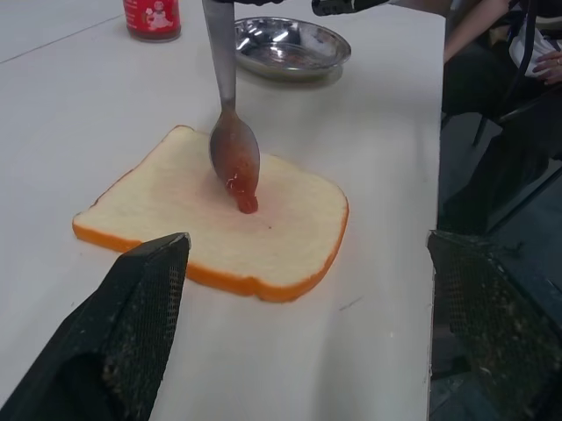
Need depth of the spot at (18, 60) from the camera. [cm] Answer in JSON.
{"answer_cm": 31.1}
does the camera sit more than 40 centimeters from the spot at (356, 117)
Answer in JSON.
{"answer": false}
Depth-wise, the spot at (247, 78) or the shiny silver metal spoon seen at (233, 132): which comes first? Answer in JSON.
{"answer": "shiny silver metal spoon seen at (233, 132)"}
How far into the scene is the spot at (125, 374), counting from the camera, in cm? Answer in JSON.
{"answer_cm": 6.0}
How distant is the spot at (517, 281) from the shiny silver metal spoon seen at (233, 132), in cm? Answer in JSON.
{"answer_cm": 13.7}
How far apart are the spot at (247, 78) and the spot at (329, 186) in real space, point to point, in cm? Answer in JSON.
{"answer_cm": 17.8}
